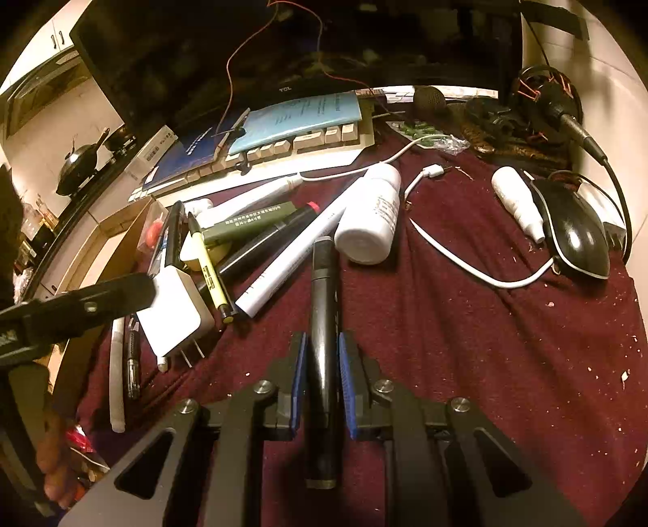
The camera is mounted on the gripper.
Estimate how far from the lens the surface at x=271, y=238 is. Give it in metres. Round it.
approximately 0.18 m

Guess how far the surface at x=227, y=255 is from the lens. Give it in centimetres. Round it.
approximately 19 cm

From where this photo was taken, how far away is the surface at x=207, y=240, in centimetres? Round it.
approximately 18 cm

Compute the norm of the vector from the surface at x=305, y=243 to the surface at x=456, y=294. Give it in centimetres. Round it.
approximately 10 cm

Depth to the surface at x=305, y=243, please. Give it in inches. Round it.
approximately 7 in

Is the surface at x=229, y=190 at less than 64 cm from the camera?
yes

